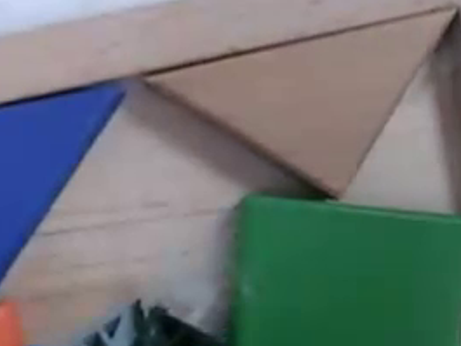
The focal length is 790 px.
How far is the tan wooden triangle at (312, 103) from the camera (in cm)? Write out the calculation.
Actual span ≈ 2.1 cm
Endpoints: (299, 41), (333, 193)
Apparent span = √((333 − 299)² + (193 − 41)²) = 156 px
Distance from the camera = focal length × actual span / apparent span = 790 × 2.1 / 156 = 10.6 cm
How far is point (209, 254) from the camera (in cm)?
11.4
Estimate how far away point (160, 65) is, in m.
0.11
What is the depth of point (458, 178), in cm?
11.4
